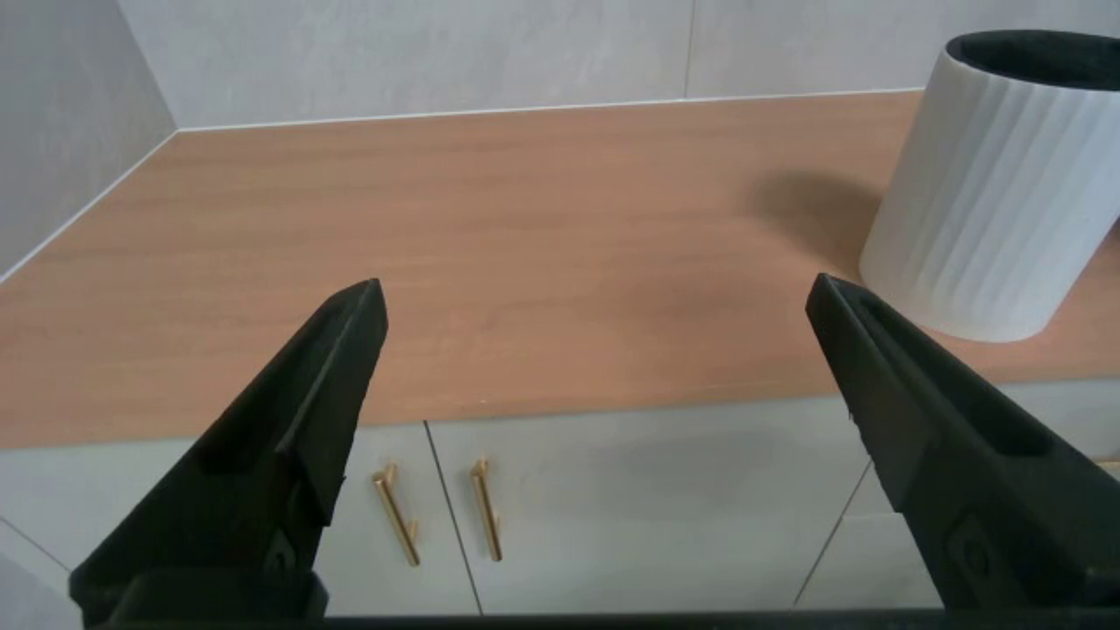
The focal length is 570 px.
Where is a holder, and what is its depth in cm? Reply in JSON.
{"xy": [998, 193], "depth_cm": 39.1}
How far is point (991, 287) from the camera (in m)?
0.425
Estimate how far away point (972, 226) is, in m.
0.411
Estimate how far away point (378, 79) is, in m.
0.841
